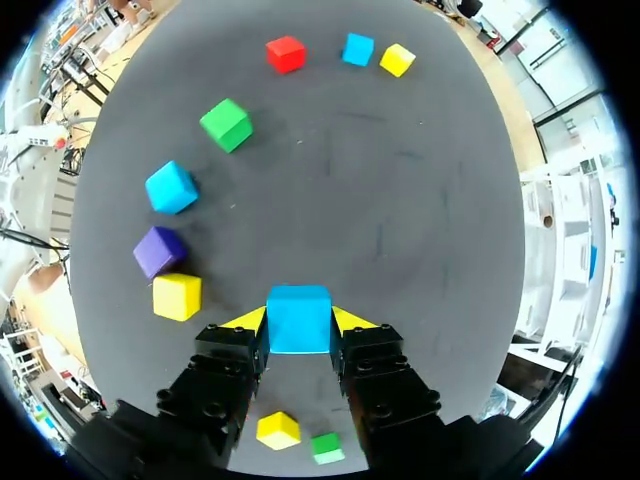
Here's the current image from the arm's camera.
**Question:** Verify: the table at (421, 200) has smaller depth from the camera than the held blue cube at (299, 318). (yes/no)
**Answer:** no

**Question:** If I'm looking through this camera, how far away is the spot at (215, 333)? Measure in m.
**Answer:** 0.069 metres

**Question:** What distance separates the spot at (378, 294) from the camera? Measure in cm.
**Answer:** 17.2 centimetres

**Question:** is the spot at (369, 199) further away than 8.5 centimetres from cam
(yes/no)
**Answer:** yes

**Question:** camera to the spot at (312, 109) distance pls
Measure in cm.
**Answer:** 17.9 centimetres

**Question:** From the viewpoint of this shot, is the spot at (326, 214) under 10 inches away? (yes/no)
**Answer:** yes

